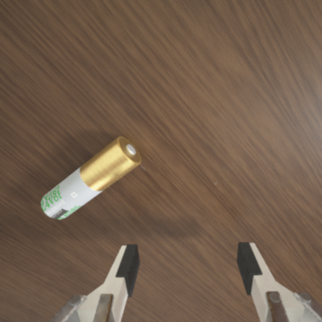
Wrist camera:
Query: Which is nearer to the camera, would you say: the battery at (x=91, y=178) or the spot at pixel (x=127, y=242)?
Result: Looks like the battery at (x=91, y=178).
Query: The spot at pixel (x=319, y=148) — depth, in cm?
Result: 11.5 cm, roughly.
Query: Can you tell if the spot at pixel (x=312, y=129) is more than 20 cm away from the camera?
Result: no
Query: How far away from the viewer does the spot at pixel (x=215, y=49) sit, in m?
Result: 0.104 m, roughly.
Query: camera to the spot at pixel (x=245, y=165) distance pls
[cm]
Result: That's 12.6 cm.
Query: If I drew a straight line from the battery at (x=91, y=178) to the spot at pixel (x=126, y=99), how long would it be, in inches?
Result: About 2.1 in.
